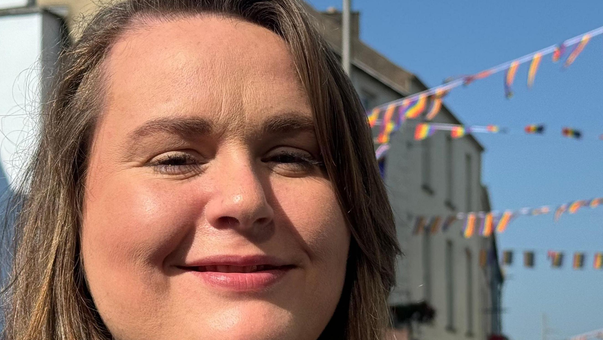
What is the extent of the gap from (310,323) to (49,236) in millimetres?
404

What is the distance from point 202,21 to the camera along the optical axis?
140 centimetres

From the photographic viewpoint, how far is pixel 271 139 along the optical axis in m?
1.32

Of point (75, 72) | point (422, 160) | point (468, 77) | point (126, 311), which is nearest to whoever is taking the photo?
point (126, 311)

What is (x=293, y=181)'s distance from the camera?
1321 mm

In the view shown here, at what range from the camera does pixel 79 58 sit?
4.92 feet

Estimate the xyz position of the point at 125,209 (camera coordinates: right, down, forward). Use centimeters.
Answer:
(-23, 5, 125)

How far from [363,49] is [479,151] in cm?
744

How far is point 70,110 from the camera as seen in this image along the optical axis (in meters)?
1.45

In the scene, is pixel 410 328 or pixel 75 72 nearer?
pixel 75 72

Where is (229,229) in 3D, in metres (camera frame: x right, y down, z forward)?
(-0.09, 0.08, 1.24)

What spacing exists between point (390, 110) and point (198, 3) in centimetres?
940

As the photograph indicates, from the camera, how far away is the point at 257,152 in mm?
1310

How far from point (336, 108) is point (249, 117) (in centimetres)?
20

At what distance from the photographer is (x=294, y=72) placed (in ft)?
4.55

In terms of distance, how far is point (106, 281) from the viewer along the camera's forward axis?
1244 mm

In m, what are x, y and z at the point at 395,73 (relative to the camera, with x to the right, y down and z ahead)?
(2.02, -2.07, 20.37)

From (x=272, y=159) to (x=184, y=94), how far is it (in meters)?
0.15

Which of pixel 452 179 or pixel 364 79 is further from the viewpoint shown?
pixel 452 179

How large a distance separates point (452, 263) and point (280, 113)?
72.7ft

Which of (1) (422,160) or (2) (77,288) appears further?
(1) (422,160)

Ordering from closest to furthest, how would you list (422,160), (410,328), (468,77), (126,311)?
(126,311)
(468,77)
(410,328)
(422,160)

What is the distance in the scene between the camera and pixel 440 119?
69.5ft
